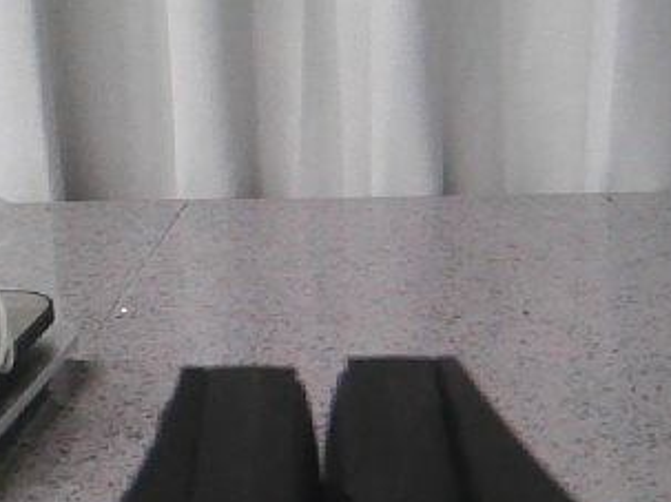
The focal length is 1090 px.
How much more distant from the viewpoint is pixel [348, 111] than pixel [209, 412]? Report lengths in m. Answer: 0.637
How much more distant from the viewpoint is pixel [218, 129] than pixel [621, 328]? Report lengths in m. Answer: 0.225
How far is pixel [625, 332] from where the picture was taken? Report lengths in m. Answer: 0.498
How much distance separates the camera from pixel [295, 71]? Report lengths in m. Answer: 0.730
